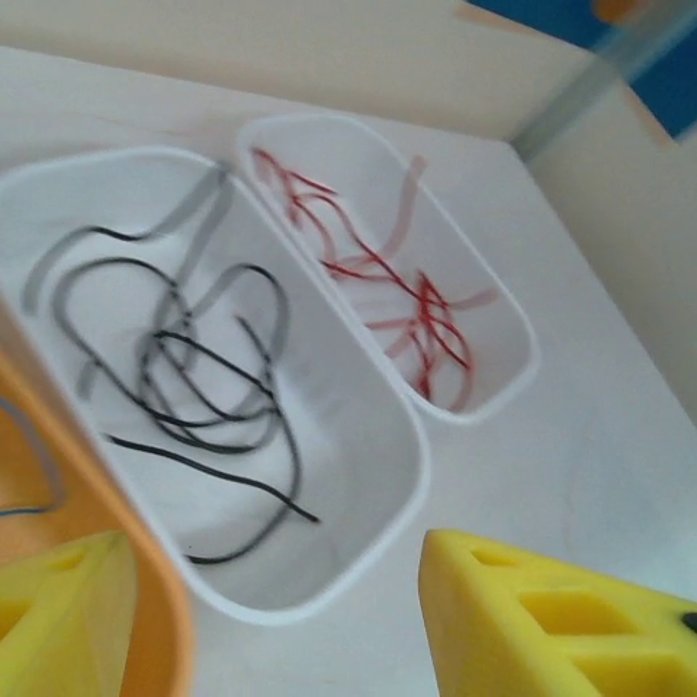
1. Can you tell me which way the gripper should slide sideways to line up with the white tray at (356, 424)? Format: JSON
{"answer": "right"}
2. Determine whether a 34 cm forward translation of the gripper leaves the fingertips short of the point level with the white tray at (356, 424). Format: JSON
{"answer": false}
